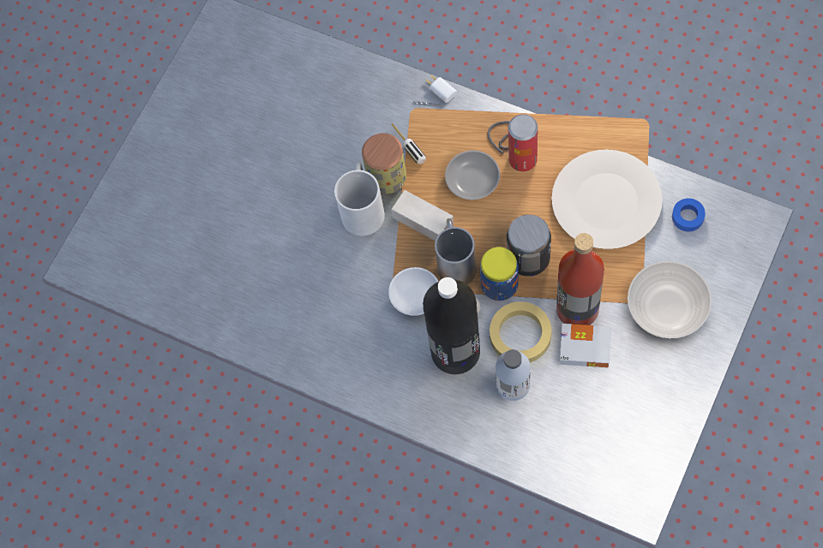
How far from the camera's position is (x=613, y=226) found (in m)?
2.72

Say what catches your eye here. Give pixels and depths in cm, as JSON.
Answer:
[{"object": "jar", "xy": [499, 274], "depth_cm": 259.4}]

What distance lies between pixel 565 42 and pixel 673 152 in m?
0.42

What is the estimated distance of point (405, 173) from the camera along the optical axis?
9.055 feet

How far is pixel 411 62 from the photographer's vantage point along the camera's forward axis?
3875 millimetres

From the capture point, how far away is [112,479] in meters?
3.50

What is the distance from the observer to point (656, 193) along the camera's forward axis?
272.8cm

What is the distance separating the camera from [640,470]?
254.9 cm

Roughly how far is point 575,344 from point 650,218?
283mm

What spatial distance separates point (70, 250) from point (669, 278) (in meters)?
1.10

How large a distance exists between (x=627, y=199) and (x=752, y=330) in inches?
36.86

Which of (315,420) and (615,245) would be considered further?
(315,420)

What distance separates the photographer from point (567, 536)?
11.086 ft

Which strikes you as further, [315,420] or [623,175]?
[315,420]

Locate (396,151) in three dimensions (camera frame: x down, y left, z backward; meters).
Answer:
(-0.222, 0.027, -2.689)

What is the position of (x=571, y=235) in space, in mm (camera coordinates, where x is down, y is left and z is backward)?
(-71, -290, -2706)

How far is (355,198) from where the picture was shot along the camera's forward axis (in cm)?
277.6
